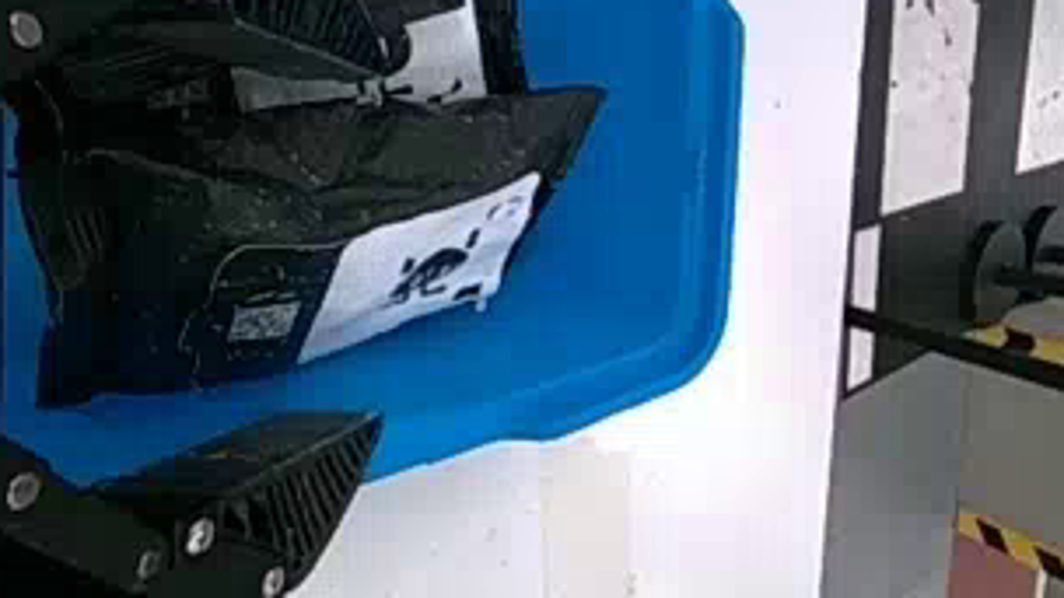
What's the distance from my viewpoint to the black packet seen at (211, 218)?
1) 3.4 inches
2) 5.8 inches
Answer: 2
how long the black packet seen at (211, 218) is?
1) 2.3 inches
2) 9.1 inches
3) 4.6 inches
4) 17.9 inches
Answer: 3
